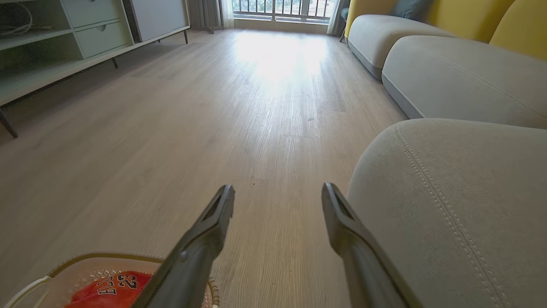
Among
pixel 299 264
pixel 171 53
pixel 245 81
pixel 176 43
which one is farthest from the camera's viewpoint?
pixel 176 43

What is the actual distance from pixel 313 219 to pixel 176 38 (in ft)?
9.17

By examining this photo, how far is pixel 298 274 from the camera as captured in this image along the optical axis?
512 mm

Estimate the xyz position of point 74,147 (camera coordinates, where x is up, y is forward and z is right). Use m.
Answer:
(0.028, 0.884, -0.808)

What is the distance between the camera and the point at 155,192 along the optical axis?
70.7 centimetres

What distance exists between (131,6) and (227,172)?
1.46 meters

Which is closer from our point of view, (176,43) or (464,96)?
(464,96)

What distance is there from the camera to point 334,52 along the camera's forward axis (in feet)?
7.44

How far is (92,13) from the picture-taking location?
3.918 ft

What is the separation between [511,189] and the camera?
234 mm

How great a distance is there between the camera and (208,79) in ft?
5.01

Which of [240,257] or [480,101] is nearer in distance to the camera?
[240,257]

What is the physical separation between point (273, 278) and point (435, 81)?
3.125 ft

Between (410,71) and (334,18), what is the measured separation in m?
2.48

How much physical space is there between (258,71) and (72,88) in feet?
3.99

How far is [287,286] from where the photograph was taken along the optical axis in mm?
491

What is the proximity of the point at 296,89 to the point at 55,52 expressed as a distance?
138.3 cm

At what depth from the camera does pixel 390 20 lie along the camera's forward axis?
174.0cm

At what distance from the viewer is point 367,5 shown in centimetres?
226.5

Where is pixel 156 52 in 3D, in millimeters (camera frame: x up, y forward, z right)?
(960, 2084, -1112)

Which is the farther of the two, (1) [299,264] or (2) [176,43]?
(2) [176,43]

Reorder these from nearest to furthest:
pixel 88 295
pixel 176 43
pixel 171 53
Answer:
pixel 88 295, pixel 171 53, pixel 176 43

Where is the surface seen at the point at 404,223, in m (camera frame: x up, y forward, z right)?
(-0.092, 0.289, 0.173)
